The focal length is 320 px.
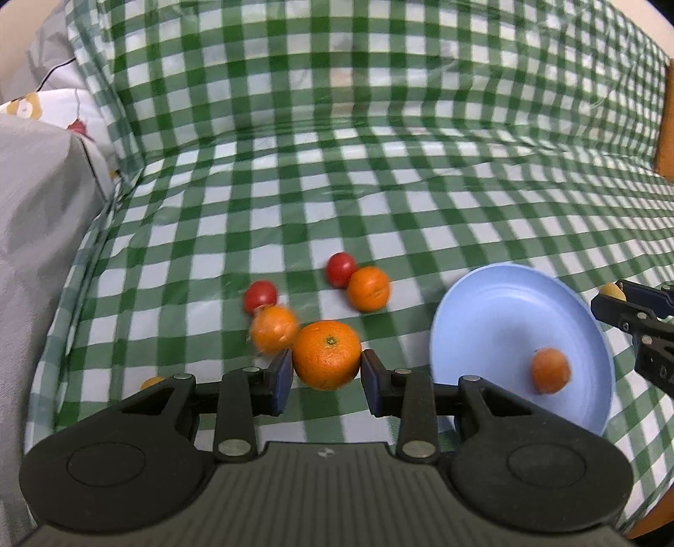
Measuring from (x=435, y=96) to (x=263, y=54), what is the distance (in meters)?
0.287

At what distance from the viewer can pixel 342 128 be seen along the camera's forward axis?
0.455 metres

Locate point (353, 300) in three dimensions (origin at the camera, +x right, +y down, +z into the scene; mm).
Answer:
(21, 17, 269)

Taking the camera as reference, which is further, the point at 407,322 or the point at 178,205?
the point at 178,205

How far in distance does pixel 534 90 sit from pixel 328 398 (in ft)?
2.111

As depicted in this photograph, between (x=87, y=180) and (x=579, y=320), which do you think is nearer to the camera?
(x=579, y=320)

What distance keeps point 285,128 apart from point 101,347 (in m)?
0.398

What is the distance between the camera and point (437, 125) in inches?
18.65

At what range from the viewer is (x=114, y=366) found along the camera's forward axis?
8.91 inches

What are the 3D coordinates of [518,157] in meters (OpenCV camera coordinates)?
(0.318, -0.206, 0.425)

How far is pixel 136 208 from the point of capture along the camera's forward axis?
0.359m

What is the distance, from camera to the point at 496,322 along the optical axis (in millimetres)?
260

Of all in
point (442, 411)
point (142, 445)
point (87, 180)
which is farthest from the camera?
point (87, 180)

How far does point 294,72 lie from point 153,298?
368 millimetres

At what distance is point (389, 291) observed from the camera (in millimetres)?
269

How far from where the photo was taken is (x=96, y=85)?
0.942 ft

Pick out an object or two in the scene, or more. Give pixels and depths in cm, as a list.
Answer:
- blue plate [497, 303]: 27.0 cm
- large orange [327, 354]: 14.4 cm
- green checked cloth [379, 189]: 37.0 cm

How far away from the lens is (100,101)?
0.985ft
